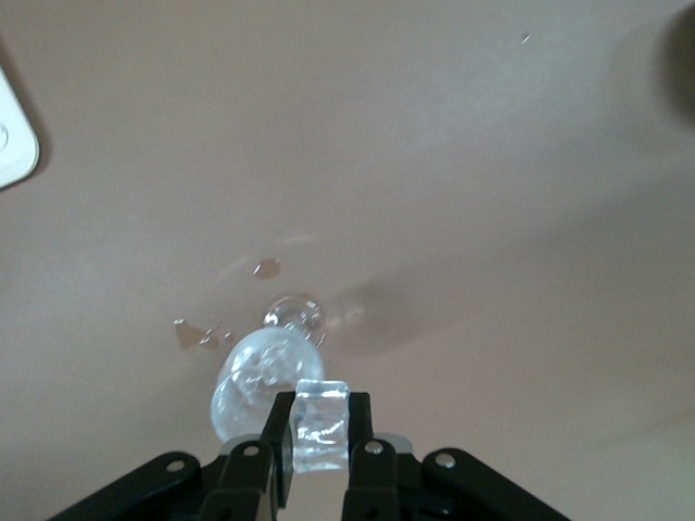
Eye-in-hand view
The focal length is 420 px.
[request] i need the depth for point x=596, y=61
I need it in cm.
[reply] Roughly 43cm from the viewpoint.
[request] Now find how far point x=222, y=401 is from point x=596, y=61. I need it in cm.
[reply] They're about 48cm apart.
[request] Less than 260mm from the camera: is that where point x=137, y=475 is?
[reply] Yes.
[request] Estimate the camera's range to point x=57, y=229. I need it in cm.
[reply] Its depth is about 45cm.
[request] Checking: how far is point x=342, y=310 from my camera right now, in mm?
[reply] I'd say 465mm.
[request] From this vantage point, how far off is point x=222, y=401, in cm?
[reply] That's 31cm.
